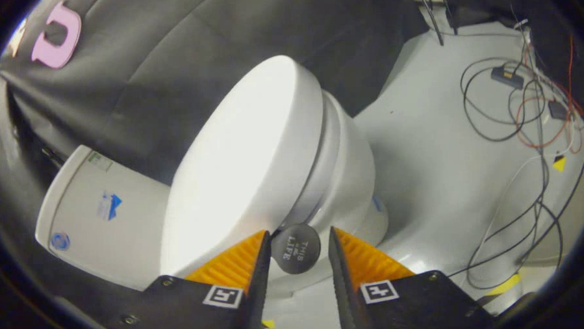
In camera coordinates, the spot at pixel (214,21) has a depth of 431 mm.
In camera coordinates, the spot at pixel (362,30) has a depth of 526 mm.
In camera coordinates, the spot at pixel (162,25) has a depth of 391 mm.
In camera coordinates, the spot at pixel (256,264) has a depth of 99 mm.
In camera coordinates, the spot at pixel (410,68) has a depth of 606 mm.
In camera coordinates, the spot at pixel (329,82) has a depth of 648 mm.
